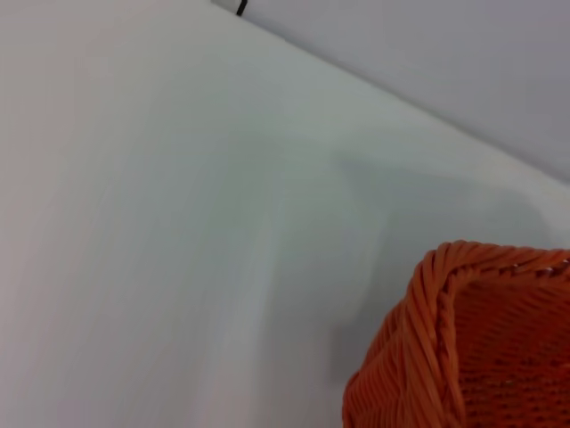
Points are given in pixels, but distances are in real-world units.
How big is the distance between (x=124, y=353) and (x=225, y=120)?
163 mm

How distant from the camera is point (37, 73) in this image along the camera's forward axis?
306 millimetres

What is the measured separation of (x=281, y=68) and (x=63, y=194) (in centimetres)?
19.2

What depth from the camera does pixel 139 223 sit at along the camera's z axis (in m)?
0.30

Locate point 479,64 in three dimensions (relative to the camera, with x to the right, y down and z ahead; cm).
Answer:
(15.2, -11.5, 41.5)

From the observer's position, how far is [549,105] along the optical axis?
1.434 feet

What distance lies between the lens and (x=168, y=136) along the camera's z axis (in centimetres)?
32.9

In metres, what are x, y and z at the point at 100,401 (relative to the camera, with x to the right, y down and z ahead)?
(-0.081, 0.084, 0.249)

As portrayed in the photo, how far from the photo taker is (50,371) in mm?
246

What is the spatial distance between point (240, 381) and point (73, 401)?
0.269 feet

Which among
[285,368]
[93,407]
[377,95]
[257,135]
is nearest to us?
[93,407]

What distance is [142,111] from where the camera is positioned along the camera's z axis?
0.33 m

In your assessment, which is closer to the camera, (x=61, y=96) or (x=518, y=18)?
(x=61, y=96)

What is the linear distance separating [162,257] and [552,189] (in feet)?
1.23

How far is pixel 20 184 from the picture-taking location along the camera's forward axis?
0.903ft

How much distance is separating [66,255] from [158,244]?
4.7cm

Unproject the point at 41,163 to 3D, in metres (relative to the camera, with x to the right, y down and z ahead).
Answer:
(-0.123, -0.027, 0.284)

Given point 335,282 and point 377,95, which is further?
point 377,95

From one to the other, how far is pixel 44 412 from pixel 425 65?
34.7 cm

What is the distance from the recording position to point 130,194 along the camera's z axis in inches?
11.81

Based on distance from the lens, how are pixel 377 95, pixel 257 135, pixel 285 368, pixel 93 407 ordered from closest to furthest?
pixel 93 407
pixel 285 368
pixel 257 135
pixel 377 95

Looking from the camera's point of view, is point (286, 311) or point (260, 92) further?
point (260, 92)

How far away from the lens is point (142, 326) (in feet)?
0.90
